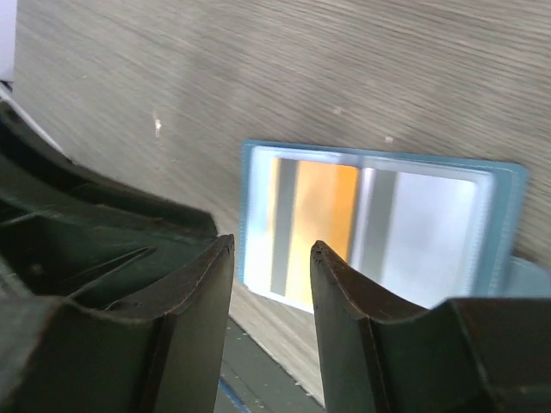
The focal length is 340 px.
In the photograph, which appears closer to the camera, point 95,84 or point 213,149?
point 213,149

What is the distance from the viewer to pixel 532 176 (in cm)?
14.4

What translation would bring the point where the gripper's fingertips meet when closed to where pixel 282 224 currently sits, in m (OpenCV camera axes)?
(0.006, -0.007, 0.060)

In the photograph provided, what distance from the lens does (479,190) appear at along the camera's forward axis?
0.489 feet

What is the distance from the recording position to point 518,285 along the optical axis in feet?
0.498

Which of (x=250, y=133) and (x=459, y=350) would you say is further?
(x=250, y=133)

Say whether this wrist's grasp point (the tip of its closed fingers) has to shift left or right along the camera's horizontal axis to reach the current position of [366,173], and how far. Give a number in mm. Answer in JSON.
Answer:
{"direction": "right", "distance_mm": 50}

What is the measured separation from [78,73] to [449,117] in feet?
1.188

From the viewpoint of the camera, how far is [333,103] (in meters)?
0.193

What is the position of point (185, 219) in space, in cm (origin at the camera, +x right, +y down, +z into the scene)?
(-4.9, 0.7, 18.0)

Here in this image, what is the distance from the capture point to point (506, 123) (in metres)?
0.148

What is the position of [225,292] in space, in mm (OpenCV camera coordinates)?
(-19, 31, 122)

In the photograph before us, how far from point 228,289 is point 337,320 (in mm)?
60

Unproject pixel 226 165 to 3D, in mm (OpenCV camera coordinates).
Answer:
(-36, -30, 247)

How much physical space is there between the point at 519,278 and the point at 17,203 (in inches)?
8.26

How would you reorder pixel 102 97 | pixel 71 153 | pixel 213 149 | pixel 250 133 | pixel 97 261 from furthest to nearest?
pixel 71 153 > pixel 102 97 > pixel 213 149 > pixel 250 133 > pixel 97 261

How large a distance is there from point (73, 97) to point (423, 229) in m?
0.378

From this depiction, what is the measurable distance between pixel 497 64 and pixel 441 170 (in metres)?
0.051

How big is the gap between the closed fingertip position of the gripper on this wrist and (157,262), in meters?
0.058

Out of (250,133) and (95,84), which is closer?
(250,133)

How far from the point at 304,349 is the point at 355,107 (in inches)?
6.27

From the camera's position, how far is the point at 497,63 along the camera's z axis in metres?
0.147

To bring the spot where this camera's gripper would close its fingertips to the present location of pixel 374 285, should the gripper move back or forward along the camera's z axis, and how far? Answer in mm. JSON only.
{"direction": "back", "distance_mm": 57}

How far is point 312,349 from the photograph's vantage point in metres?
0.224

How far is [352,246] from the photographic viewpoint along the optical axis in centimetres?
18.7

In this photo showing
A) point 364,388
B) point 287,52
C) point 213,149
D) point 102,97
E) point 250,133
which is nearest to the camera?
point 364,388

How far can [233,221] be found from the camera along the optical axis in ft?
0.821
